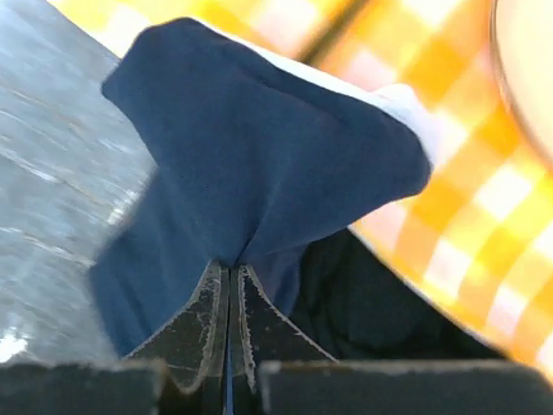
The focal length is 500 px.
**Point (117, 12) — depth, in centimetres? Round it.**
Around 22 centimetres.

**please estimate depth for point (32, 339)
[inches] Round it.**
About 11 inches.

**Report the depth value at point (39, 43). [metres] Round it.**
Roughly 0.23 metres from the viewpoint.

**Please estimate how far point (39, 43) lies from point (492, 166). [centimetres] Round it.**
~24 centimetres

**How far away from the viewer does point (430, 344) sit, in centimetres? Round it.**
Somewhere near 29 centimetres.

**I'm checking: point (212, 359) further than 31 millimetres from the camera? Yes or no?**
Yes.

